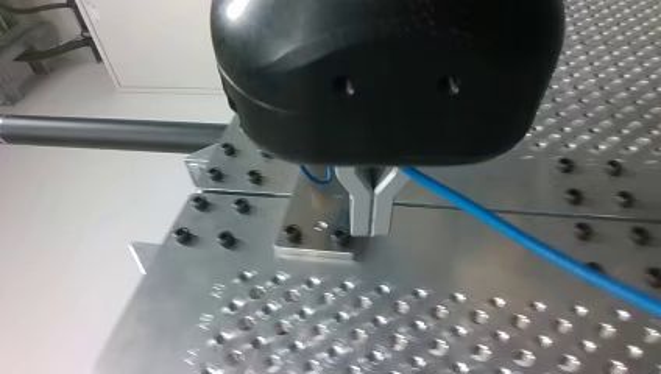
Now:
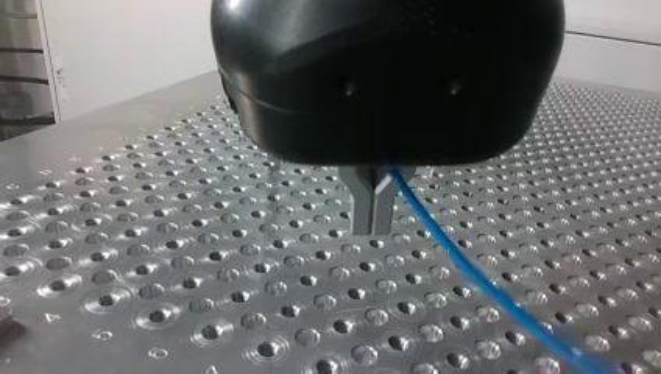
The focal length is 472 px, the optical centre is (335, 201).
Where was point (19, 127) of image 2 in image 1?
[55, 57]
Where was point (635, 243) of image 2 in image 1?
[645, 49]
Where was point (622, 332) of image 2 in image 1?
[640, 99]
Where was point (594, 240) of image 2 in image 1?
[622, 53]
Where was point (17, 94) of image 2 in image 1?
[42, 24]
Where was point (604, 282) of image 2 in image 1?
[629, 76]
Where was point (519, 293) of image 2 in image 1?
[586, 92]
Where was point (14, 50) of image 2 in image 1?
out of view
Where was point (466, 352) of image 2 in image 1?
[568, 123]
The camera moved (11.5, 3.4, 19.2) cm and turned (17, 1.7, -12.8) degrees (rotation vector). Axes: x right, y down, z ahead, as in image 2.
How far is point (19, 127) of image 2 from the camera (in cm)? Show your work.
In image 1: (55, 57)
Lens distortion: small
Corrected for the turn = (55, 57) rotated by (-17, -1.7, 12.8) degrees = (76, 143)
Parallax in x = 76 - 19 = 57 px
Pixels from centre = 76 - 335 = -259 px
Depth = (focal length · move right - pixels from centre · move ahead) / parallax = (472 · 11.5 - (-259) · 19.2) / 57 = (5428 - (-4972.8)) / 57 = 10400.8 / 57 = 182.5 cm
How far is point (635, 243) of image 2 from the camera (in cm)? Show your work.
In image 1: (645, 49)
Lens distortion: small
Corrected for the turn = (645, 49) rotated by (-17, -1.7, 12.8) degrees = (627, 261)
Parallax in y = 261 - 243 = 18 px
Pixels from centre = 261 - 201 = 60 px
Depth = (focal length · move down - pixels from centre · move ahead) / parallax = (472 · 3.4 - 60 · 19.2) / 18 = (1604.8 - 1152) / 18 = 452.8 / 18 = 25.2 cm
